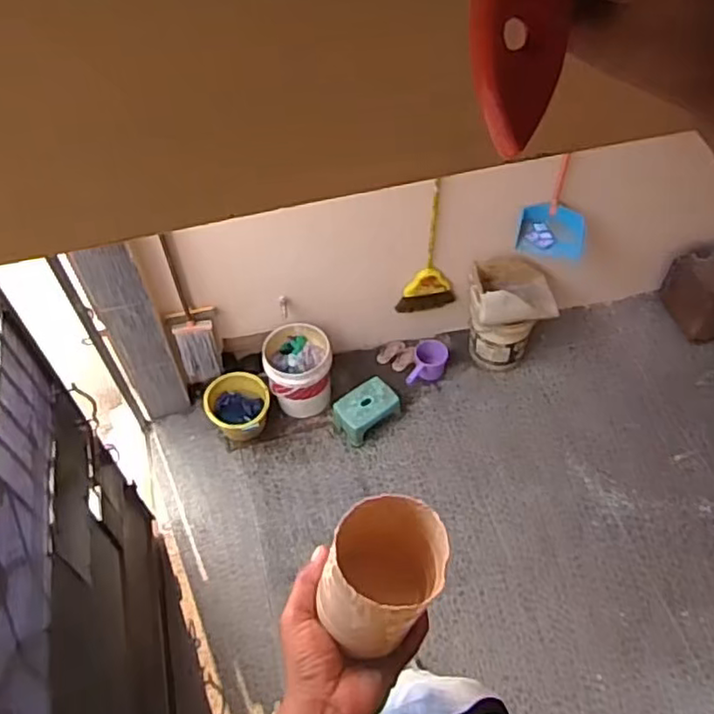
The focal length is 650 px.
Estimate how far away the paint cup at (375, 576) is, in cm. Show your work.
Edges: (381, 494), (380, 657)
Physical size ≈ 12.7 cm
Size in pixels = √((381 − 380)² + (657 − 494)²) = 163 px
Distance from the camera = focal length × physical size / size in pixels = 650 × 12.7 / 163 = 50.6 cm
